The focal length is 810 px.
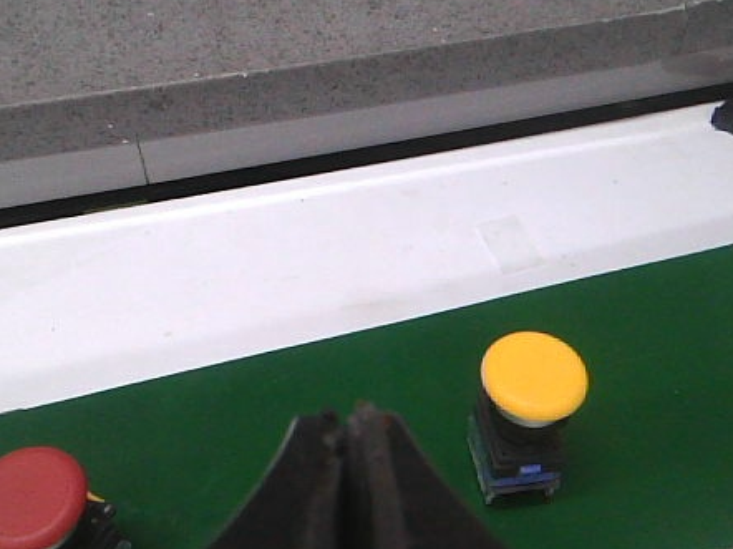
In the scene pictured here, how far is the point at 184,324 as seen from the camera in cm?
48.6

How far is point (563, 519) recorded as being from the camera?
33.5 centimetres

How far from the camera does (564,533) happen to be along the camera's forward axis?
0.33 metres

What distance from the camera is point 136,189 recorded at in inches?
22.99

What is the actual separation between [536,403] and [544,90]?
35.0cm

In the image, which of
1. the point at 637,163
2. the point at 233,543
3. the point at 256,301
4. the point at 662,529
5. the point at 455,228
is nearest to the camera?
the point at 233,543

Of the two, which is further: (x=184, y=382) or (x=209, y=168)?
(x=209, y=168)

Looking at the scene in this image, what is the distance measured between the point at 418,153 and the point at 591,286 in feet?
0.72

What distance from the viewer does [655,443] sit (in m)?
0.36

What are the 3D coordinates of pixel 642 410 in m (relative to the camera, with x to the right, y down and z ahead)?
(0.124, 0.061, 0.370)

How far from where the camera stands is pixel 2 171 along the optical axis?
51.4 cm

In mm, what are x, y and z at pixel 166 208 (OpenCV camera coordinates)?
(-136, -45, 550)

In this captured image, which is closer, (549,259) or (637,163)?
(549,259)

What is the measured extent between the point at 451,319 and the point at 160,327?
185 millimetres

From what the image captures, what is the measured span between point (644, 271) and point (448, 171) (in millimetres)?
188

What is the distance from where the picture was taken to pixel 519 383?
0.29 m

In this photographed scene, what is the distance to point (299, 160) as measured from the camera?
0.57 meters

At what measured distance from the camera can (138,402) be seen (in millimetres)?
372

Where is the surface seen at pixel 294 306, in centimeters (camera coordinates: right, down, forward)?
(-4.4, 1.9, 49.5)

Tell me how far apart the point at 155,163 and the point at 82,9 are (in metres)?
0.11

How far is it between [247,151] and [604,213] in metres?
0.24

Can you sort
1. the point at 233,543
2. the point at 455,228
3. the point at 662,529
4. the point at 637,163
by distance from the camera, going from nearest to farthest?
the point at 233,543 → the point at 662,529 → the point at 455,228 → the point at 637,163

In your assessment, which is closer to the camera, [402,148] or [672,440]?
[672,440]
